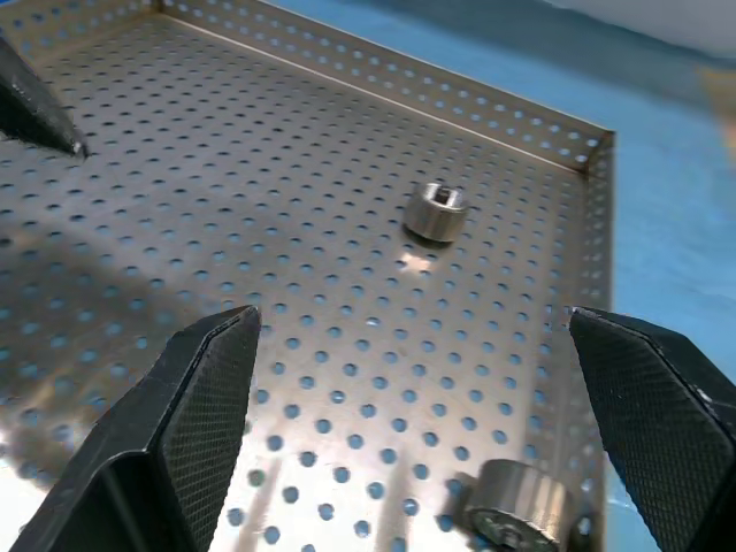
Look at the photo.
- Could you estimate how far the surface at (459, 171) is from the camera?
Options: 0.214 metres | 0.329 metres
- 0.329 metres
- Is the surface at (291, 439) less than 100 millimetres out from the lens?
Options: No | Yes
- No
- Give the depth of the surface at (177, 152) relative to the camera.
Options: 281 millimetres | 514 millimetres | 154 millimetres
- 281 millimetres
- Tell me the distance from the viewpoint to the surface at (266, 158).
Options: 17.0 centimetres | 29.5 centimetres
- 29.5 centimetres
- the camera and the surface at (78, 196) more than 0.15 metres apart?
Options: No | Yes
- Yes
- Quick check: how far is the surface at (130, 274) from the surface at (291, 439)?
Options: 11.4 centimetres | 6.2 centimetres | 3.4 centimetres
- 11.4 centimetres
